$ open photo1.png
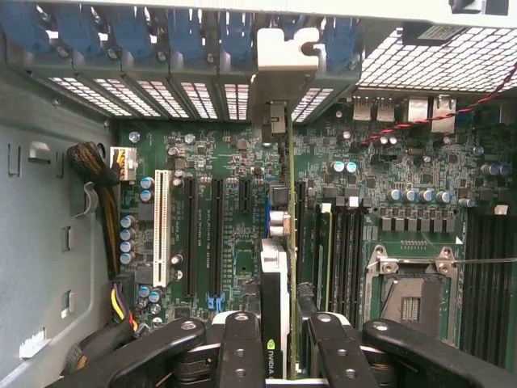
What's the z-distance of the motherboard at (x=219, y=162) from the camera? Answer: 244 millimeters
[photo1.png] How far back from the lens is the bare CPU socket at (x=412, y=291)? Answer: 253 millimeters
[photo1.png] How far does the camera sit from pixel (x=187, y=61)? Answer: 133 millimeters
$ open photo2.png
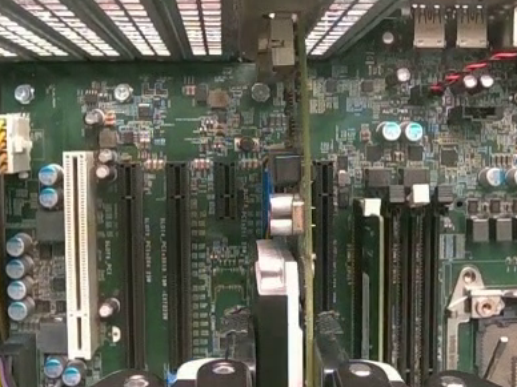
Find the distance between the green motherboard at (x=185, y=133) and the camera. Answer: 224 millimeters
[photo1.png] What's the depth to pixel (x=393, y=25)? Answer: 130 millimeters
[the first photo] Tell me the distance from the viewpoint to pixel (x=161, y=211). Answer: 231 millimeters
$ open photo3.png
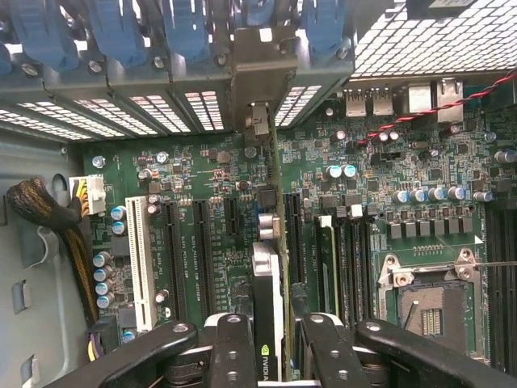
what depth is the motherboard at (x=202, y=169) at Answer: 213 millimeters
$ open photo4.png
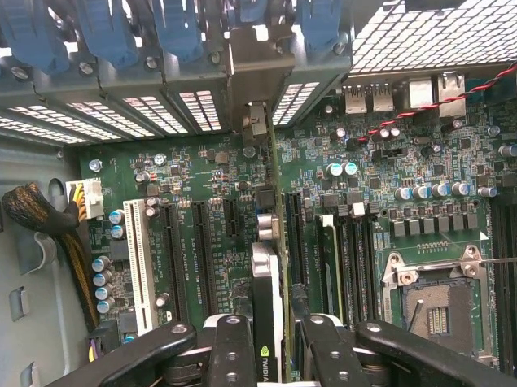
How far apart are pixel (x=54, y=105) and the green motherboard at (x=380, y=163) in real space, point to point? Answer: 188 millimeters
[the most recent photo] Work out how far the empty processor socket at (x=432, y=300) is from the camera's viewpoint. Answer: 220 millimeters
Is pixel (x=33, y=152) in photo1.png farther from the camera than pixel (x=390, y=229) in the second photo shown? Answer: no
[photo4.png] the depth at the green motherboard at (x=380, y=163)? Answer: 218 millimeters
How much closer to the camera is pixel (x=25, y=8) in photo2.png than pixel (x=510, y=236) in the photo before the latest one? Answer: 91 millimeters
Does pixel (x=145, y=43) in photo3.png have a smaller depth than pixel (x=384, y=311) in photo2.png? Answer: yes
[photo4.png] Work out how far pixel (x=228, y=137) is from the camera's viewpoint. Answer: 212 millimeters
